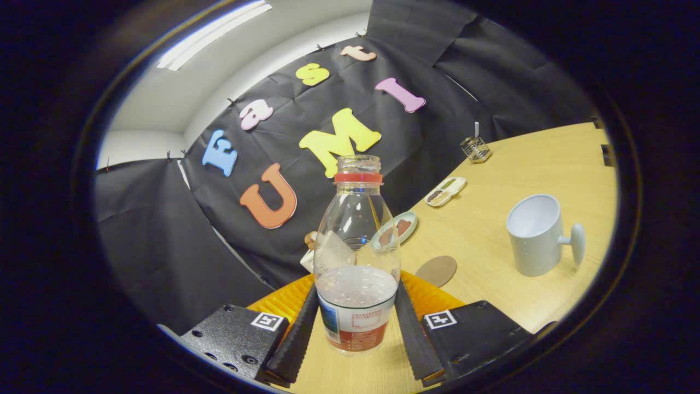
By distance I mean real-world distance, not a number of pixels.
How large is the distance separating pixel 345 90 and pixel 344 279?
1.04 meters

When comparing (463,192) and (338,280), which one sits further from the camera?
(463,192)

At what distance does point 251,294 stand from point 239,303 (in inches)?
4.10

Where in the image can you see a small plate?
(401, 227)

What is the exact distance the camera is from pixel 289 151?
81.5cm

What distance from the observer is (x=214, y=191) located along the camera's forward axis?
828mm

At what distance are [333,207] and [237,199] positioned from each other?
3.182ft

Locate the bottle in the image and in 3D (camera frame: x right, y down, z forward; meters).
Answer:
[356,262], at (0.000, 0.037, 0.095)

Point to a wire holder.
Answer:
(474,148)

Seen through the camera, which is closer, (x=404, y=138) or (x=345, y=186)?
(x=345, y=186)

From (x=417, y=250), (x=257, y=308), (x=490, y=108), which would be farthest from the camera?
(x=490, y=108)

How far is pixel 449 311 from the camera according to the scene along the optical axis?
0.07 metres

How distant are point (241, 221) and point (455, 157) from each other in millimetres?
1190

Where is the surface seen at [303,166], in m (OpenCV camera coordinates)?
(-0.257, -0.209, 0.816)

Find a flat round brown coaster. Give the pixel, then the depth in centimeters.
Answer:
[436, 270], 30.4 centimeters

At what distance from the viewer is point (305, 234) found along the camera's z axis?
82.6 centimetres

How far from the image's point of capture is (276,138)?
2.665 feet

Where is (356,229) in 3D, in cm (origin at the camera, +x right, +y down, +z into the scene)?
(0.0, 1.6, 9.7)

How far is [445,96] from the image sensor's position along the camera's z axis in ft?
2.50

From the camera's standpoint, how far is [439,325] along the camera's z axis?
0.06 m

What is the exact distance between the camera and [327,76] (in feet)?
2.57

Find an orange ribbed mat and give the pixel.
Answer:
(284, 297)

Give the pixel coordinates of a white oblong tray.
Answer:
(446, 191)
